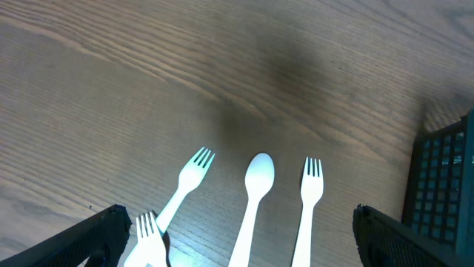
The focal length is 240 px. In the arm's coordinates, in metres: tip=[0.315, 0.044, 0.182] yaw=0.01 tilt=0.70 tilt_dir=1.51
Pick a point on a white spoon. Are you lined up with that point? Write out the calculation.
White spoon: at (261, 170)
Going straight down, the gripper lands at: (227, 201)
Error right in the image ≈ 0.038 m
Error up in the image ≈ 0.035 m
Image right, in the arm's axes = (cos(yaw), sin(yaw)) = (cos(0.01), sin(0.01)) = (1.000, 0.010)
Image up, in the arm's axes = (-sin(yaw), cos(yaw)) = (-0.010, 1.000)
Move = error right * image right + error up * image up = 0.038 * (1.000, 0.010) + 0.035 * (-0.010, 1.000) = (0.038, 0.035) m
Target = tip + move = (0.315, 0.044) + (0.038, 0.035) = (0.353, 0.079) m
Distance to move = sqrt(0.038^2 + 0.035^2) = 0.052 m
Lined up (within 0.02 m)? 0.052 >= 0.02, so no
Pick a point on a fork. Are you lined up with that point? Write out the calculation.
Fork: at (312, 182)
Going straight down, the gripper lands at: (227, 201)
Error right in the image ≈ 0.099 m
Error up in the image ≈ 0.022 m
Image right, in the arm's axes = (cos(yaw), sin(yaw)) = (cos(0.01), sin(0.01)) = (1.000, 0.010)
Image up, in the arm's axes = (-sin(yaw), cos(yaw)) = (-0.010, 1.000)
Move = error right * image right + error up * image up = 0.099 * (1.000, 0.010) + 0.022 * (-0.010, 1.000) = (0.099, 0.023) m
Target = tip + move = (0.315, 0.044) + (0.099, 0.023) = (0.414, 0.067) m
Distance to move = sqrt(0.099^2 + 0.023^2) = 0.102 m
Lined up (within 0.02 m)? 0.102 >= 0.02, so no
